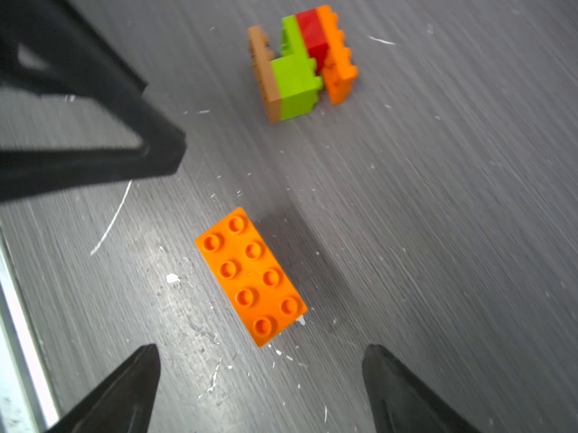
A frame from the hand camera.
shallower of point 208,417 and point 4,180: Point 4,180.
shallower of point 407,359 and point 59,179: Point 59,179.
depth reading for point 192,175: 21 centimeters.
